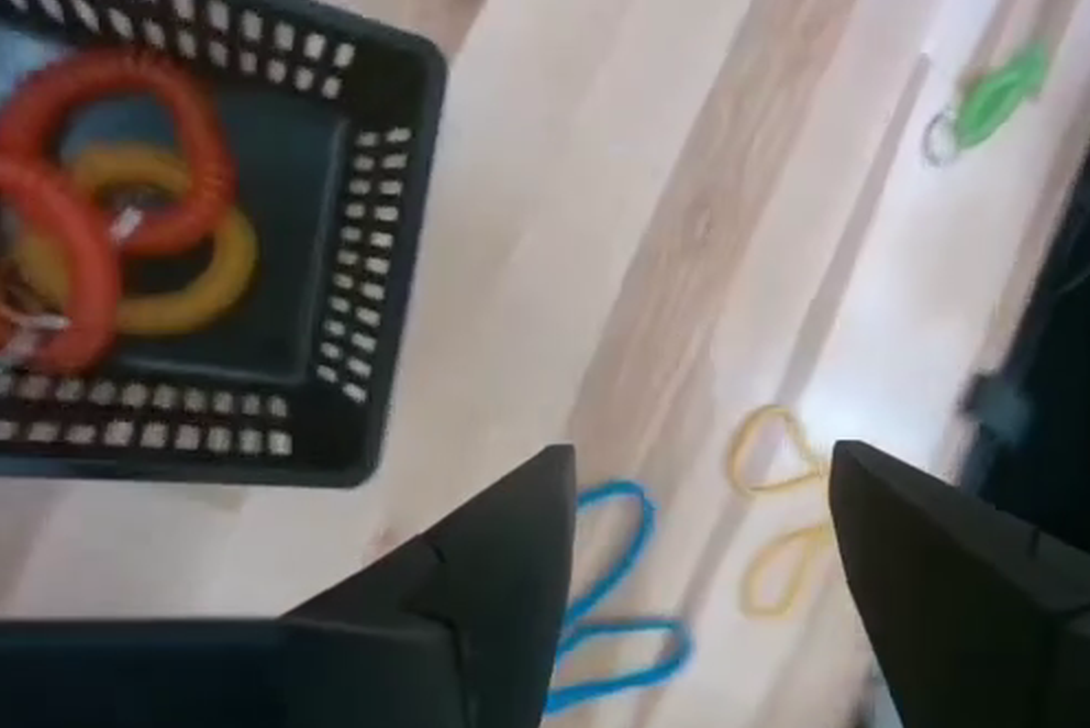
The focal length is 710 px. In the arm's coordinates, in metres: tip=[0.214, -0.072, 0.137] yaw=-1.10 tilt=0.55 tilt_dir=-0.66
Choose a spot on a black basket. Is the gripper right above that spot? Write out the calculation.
Black basket: pixel (245, 401)
Where the gripper would land: (463, 358)
Offset right in the picture ~ -0.065 m
Offset up in the picture ~ -0.005 m
Picture right, in the arm's axes = (cos(yaw), sin(yaw)) = (cos(-1.10), sin(-1.10)) = (0.454, -0.891)
Picture up, in the arm's axes = (-sin(yaw), cos(yaw)) = (0.891, 0.454)
Move = offset right * picture right + offset up * picture up = -0.065 * (0.454, -0.891) + (-0.005) * (0.891, 0.454) = (-0.034, 0.056) m
New position = tip + move = (0.214, -0.072) + (-0.034, 0.056) = (0.180, -0.016) m
Length of the move = sqrt((-0.034)**2 + 0.056**2) = 0.066 m
Lined up (within 0.02 m)? 0.066 >= 0.02, so no
